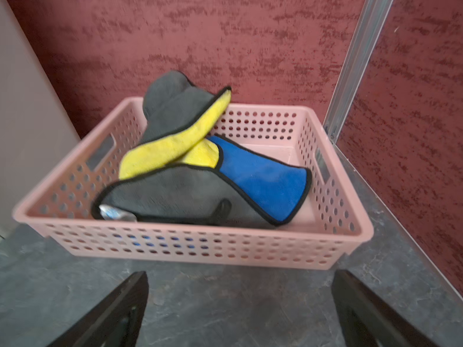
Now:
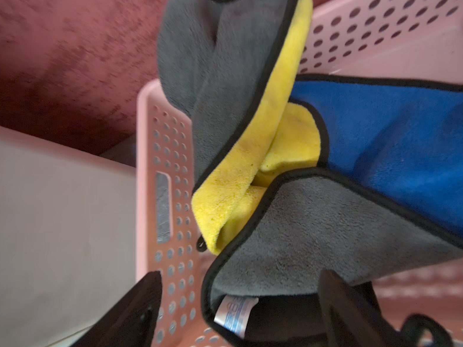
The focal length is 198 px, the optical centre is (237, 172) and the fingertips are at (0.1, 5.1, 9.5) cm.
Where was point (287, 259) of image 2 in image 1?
[170, 198]
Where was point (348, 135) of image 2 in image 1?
[235, 168]
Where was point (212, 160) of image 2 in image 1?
[152, 138]
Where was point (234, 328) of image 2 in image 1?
[111, 215]
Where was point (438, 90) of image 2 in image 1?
[280, 164]
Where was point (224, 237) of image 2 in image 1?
[137, 173]
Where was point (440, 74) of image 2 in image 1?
[282, 159]
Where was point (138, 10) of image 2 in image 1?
[151, 68]
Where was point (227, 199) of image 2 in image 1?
[149, 159]
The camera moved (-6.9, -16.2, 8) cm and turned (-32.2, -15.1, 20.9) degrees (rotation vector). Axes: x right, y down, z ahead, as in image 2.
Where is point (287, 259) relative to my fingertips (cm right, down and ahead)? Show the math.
Match in image 1: (170, 198)
Lens distortion: small
With the camera's turn undone = (170, 198) rotated by (32.2, 15.1, -20.9) degrees = (215, 98)
Parallax in y = 98 - 259 = -161 px
Pixels from centre = 98 - 172 = -74 px
Depth = (focal length · move down - pixels from centre · move ahead) / parallax = (198 · (-16.2) - (-74) · 8) / (-161) = (-3207.6 - (-592)) / (-161) = -2615.6 / (-161) = 16.2 cm
Right of the camera ≈ 4.1 cm
Down from the camera ≈ 6.7 cm
From the fingertips = (right, down, depth) - fingertips = (4.1, 6.7, 16.2) - (0.1, 5.1, 9.5) = (4.0, 1.6, 6.7) cm
Between the fingers? no
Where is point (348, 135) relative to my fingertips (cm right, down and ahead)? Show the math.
Match in image 1: (235, 168)
Lens distortion: small
With the camera's turn undone = (235, 168) rotated by (32.2, 15.1, -20.9) degrees = (268, 32)
Parallax in y = 32 - 135 = -103 px
Pixels from centre = 32 - 172 = -140 px
Depth = (focal length · move down - pixels from centre · move ahead) / parallax = (198 · (-16.2) - (-140) · 8) / (-103) = (-3207.6 - (-1120)) / (-103) = -2087.6 / (-103) = 20.3 cm
Right of the camera ≈ 11.4 cm
Down from the camera ≈ -3.6 cm
From the fingertips = (right, down, depth) - fingertips = (11.4, -3.6, 20.3) - (0.1, 5.1, 9.5) = (11.3, -8.7, 10.8) cm
Between the fingers? no
